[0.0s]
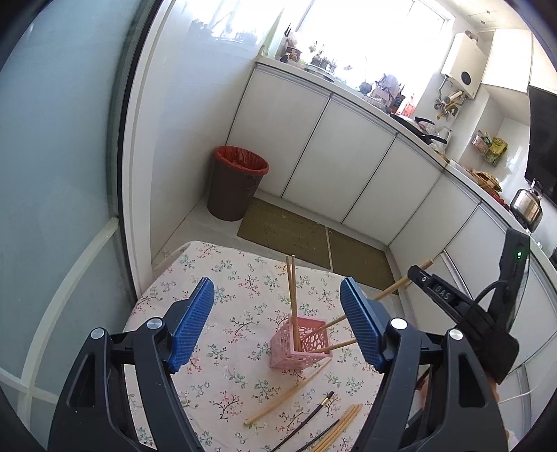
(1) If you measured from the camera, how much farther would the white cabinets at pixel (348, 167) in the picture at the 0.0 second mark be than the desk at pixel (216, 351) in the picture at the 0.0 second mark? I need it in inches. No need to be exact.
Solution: Approximately 29 inches.
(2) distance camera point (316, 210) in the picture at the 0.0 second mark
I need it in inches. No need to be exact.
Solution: Approximately 49 inches.
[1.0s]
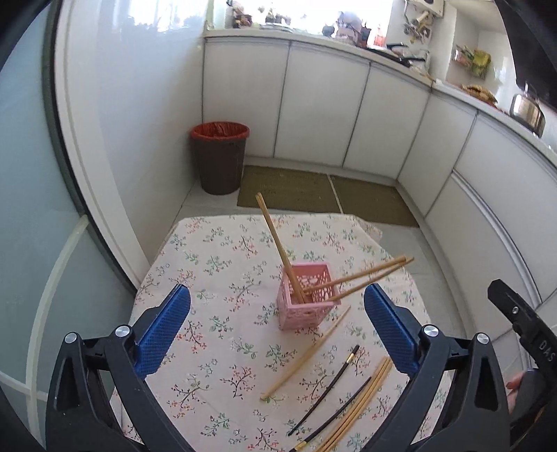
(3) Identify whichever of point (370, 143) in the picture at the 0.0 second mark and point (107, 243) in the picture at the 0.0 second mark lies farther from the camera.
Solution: Point (370, 143) in the picture at the 0.0 second mark.
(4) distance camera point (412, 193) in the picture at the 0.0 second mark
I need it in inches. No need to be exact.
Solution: Approximately 43 inches.
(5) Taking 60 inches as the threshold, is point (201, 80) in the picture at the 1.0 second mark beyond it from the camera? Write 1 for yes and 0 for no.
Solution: 0
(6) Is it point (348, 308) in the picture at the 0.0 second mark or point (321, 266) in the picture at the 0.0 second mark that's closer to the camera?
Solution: Point (348, 308) in the picture at the 0.0 second mark.
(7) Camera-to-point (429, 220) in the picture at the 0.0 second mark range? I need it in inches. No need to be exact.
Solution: Approximately 40 inches.
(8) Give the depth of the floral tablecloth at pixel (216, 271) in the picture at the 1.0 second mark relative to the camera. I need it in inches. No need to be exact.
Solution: Approximately 16 inches.
